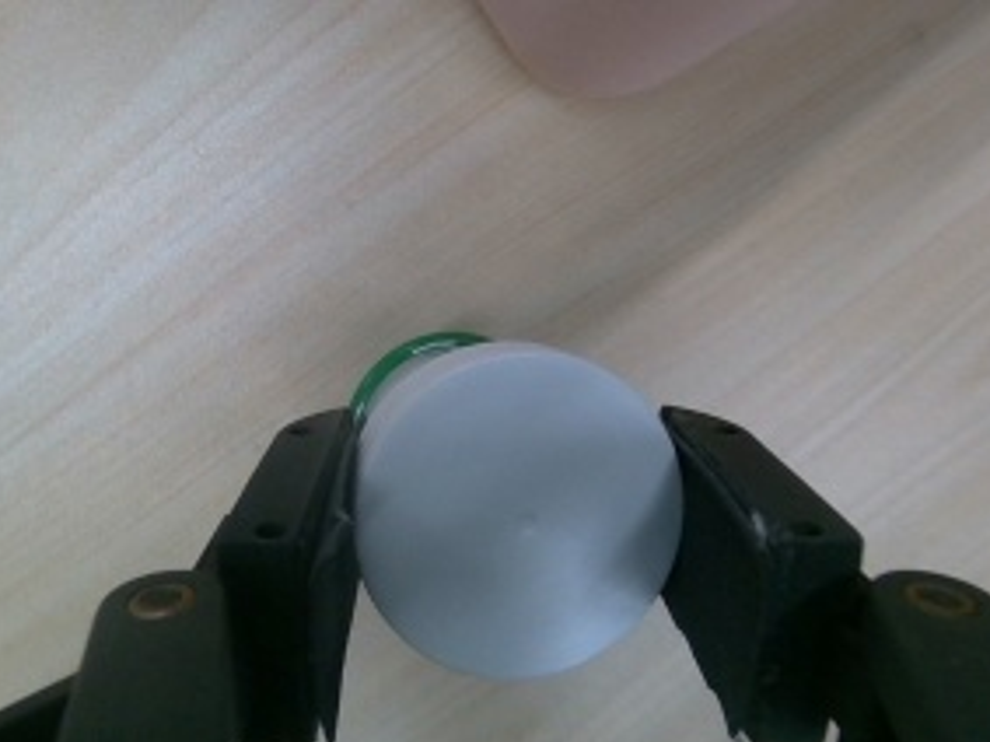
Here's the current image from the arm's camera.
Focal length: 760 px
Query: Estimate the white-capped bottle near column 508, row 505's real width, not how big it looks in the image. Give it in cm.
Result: Something like 4 centimetres.
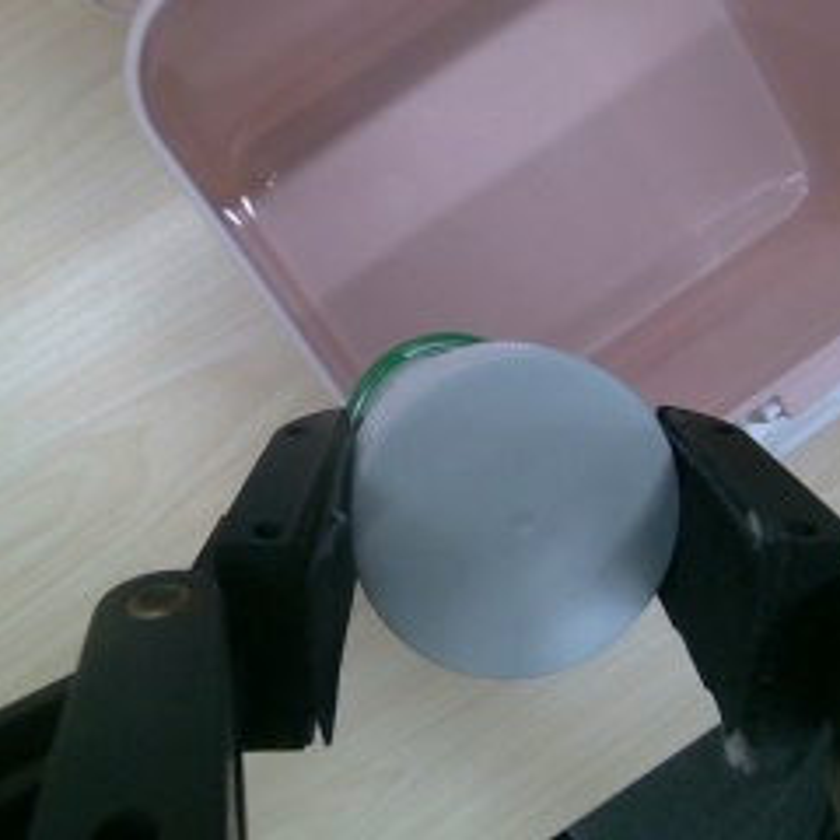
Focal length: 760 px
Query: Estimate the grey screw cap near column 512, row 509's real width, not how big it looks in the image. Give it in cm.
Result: Something like 4 centimetres.
